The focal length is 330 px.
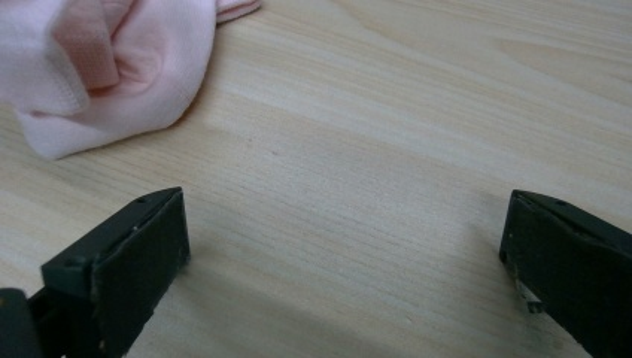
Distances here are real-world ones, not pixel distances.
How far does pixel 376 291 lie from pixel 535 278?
0.130 feet

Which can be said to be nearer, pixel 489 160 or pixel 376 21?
pixel 489 160

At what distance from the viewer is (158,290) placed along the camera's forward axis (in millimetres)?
71

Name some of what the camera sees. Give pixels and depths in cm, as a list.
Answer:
- pink cloth (105, 67): 11.3 cm

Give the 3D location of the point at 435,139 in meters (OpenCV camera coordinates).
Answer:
(0.043, -0.014, 0.115)

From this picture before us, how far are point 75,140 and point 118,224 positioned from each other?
0.067 m

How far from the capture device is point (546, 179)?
10.9 cm

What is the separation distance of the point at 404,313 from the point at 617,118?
0.359ft

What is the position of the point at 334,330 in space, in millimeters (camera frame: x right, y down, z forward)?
(5, 42, 89)

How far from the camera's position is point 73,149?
0.367ft

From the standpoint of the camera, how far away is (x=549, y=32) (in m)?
0.139

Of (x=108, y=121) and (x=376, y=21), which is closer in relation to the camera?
(x=108, y=121)

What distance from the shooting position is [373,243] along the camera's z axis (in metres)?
0.099

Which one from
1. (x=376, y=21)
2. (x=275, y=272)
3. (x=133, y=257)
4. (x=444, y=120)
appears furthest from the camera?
(x=376, y=21)

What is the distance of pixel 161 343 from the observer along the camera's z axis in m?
0.088

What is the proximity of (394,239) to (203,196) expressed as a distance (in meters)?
0.063

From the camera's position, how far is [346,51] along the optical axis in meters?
0.134

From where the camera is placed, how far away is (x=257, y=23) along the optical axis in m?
0.142
